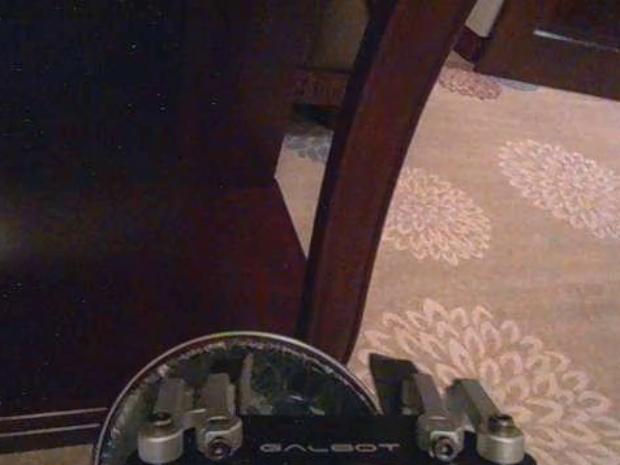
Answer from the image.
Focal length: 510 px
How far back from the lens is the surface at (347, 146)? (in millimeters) 478 mm
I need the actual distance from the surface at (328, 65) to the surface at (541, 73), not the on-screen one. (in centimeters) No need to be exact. 110 cm
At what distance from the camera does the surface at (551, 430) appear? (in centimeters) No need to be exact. 76 cm
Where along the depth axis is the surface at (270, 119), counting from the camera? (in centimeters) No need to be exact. 83 cm
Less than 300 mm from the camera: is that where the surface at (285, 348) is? no
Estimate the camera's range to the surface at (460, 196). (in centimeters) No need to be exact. 120 cm
